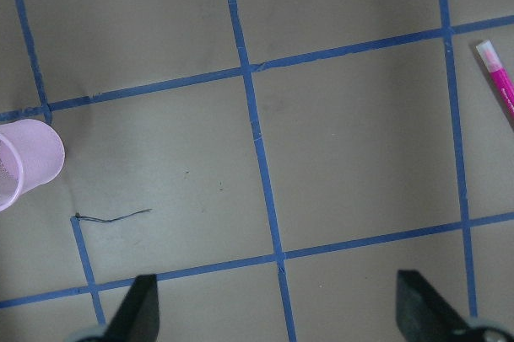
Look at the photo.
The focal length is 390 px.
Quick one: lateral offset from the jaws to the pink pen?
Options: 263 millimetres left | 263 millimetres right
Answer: 263 millimetres right
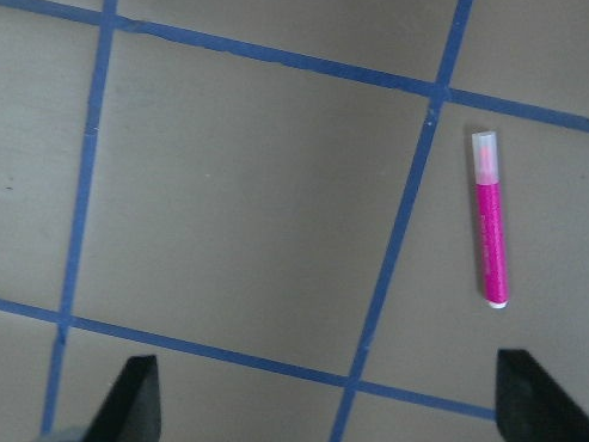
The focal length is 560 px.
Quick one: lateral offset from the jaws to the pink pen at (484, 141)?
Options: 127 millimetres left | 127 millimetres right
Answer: 127 millimetres right
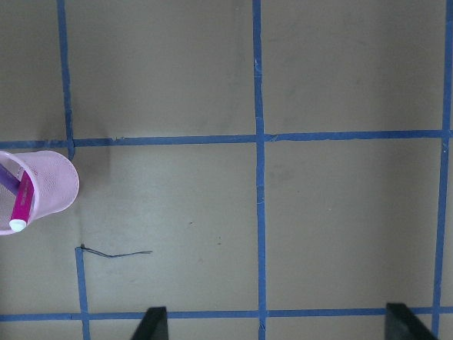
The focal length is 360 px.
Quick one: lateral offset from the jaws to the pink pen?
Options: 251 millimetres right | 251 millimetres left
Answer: 251 millimetres left
